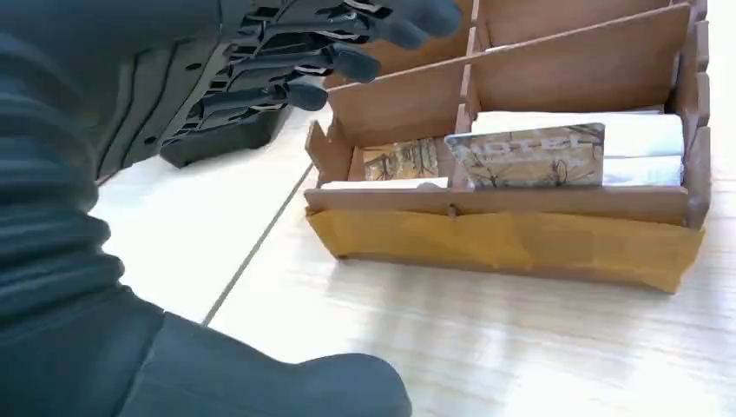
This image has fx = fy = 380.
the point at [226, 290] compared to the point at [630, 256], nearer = point at [630, 256]
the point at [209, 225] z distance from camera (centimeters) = 38.1
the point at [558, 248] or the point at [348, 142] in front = point at [558, 248]
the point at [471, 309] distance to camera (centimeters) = 21.0
